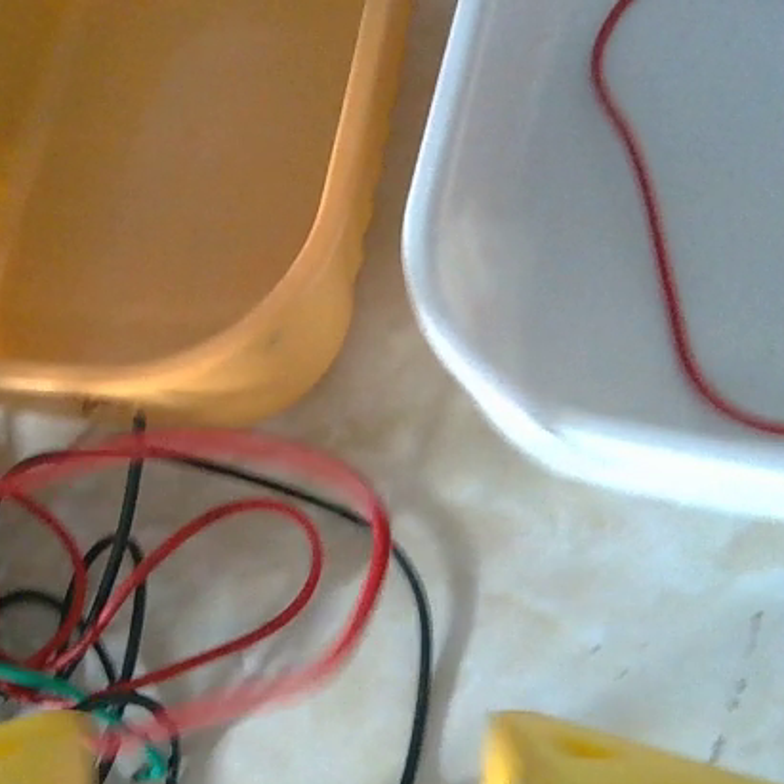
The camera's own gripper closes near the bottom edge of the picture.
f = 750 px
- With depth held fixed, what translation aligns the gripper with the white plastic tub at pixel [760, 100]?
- right 5.4 inches; up 2.9 inches
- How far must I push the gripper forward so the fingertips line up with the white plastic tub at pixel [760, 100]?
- roughly 6.6 inches
